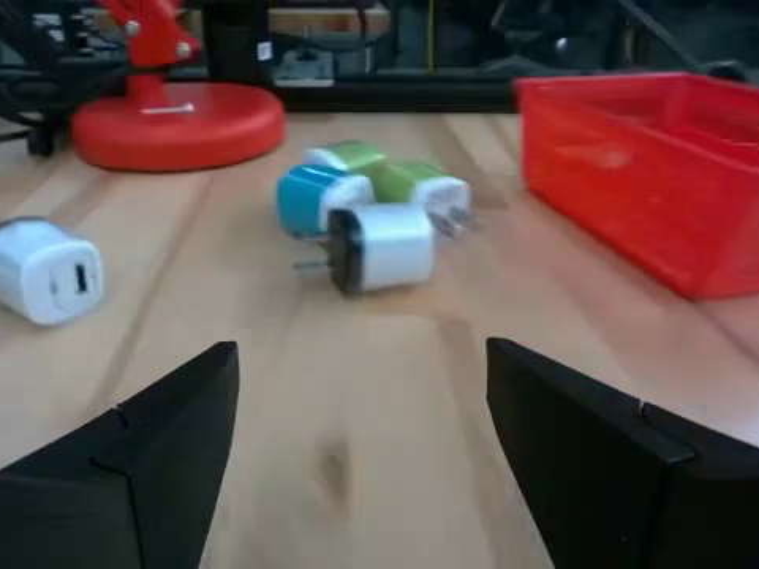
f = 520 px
Q1. If you guide a person sharing the camera's view toward the red tray near (683, 158) by clock directions, with 12 straight ahead, is it closer to 9 o'clock or 3 o'clock? Return JSON.
A1. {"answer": "3 o'clock"}

Q2. Which way, left or right, is the correct direction to pan the camera to centre the red tray near (683, 158)? Return JSON.
A2. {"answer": "right"}

